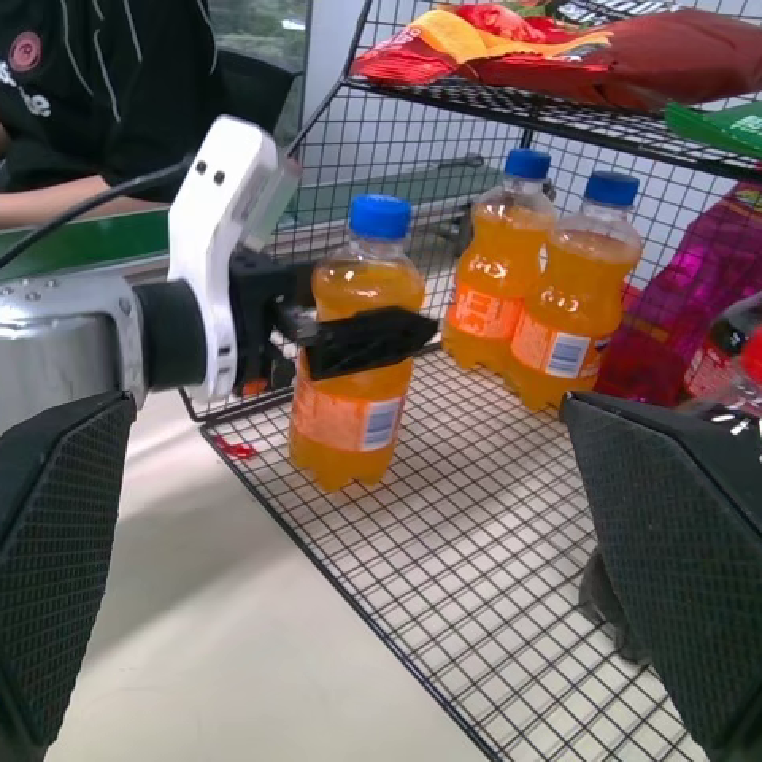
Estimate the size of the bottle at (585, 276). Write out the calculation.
Actual span ≈ 15.8 cm
Edge pixels: (536, 409), (623, 175)
Span in pixels = √((623 − 536)² + (409 − 175)²) = 250 px
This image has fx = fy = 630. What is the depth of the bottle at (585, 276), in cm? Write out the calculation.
Depth = focal length × actual span / span in pixels = 630 × 15.8 / 250 = 39.8 cm
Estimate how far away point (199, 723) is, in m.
0.244
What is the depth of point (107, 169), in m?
0.848
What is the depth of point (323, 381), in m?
0.323
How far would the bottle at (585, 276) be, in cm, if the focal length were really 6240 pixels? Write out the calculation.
Depth = focal length × actual span / span in pixels = 6240 × 15.8 / 250 = 394.4 cm
